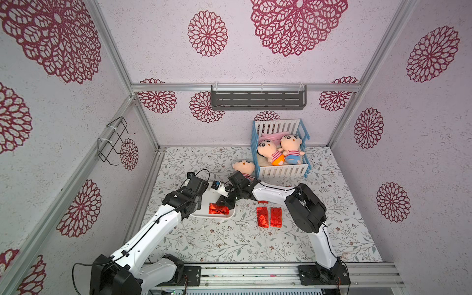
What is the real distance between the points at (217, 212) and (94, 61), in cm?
82.2
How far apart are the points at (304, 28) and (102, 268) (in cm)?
105.5
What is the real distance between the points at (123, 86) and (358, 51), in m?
1.142
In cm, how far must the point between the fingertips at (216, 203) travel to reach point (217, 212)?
4.4
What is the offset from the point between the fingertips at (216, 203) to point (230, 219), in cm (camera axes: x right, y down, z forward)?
7.1, 7.6, -1.2
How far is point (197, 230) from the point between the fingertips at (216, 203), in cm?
15.5
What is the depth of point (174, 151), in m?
1.219
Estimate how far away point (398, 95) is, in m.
0.772
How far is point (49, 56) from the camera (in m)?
0.549
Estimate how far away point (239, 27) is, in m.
0.772
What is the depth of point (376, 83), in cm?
88.5
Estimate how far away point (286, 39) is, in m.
0.805
